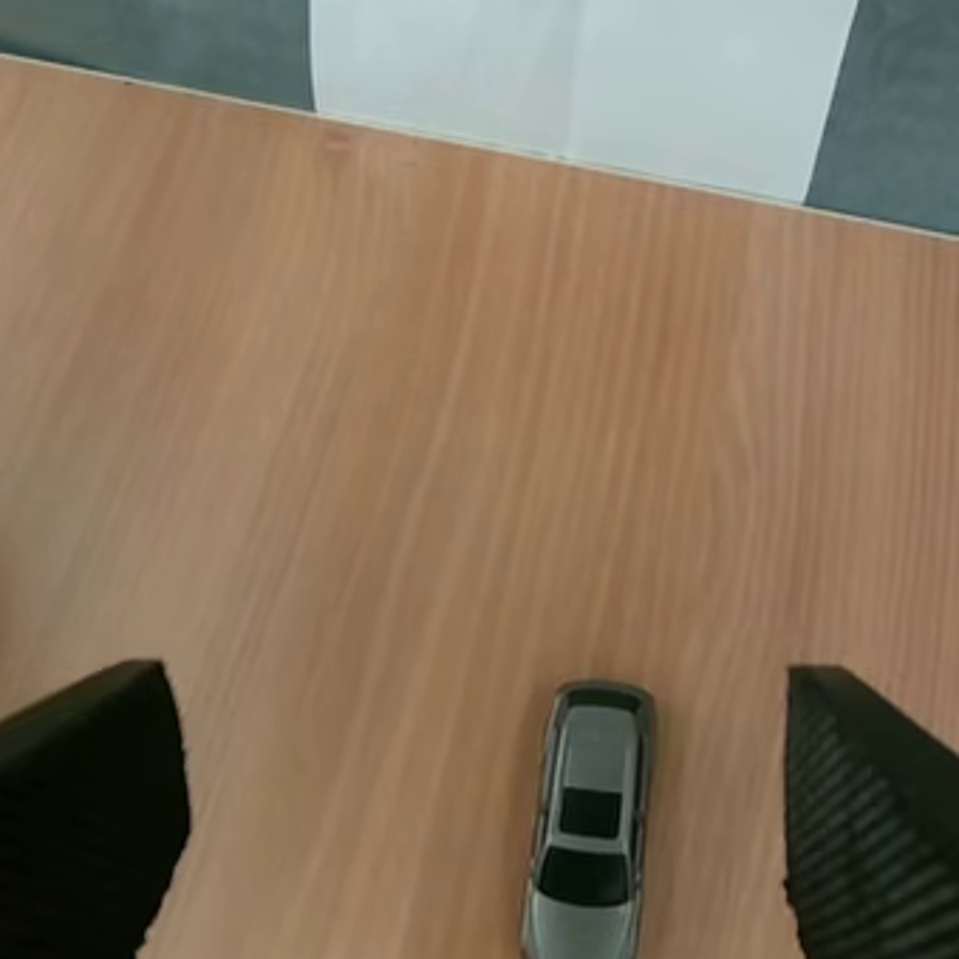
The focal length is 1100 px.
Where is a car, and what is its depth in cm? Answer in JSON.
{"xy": [584, 895], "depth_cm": 24.2}
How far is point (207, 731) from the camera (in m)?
0.269
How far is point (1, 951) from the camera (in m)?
0.082
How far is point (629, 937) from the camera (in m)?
0.242
